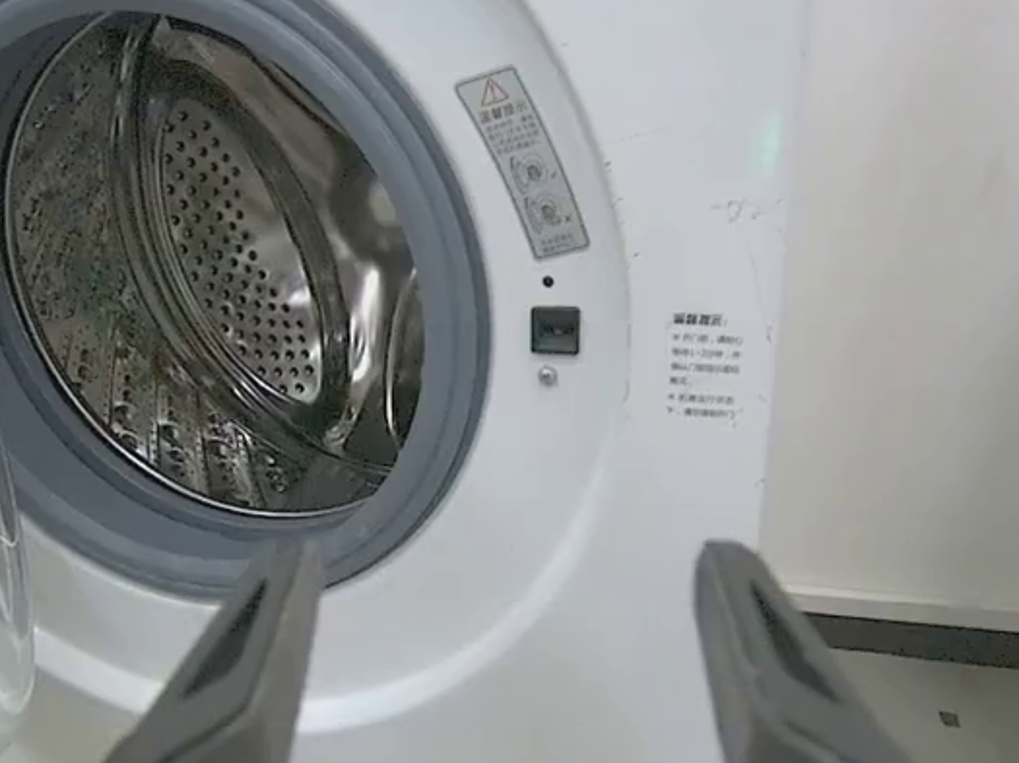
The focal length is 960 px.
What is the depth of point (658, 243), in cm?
38.7
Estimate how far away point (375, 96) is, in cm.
40.6
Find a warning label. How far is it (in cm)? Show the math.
Location: (497, 94)
Opposite edges: (484, 74), (568, 251)
Apparent size = sqrt((568 - 484)^2 + (251 - 74)^2) = 196 px
Real size: about 8.0 cm
Depth = focal length * real size / apparent size = 960 * 8.0 / 196 = 39.2 cm
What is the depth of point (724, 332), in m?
0.397
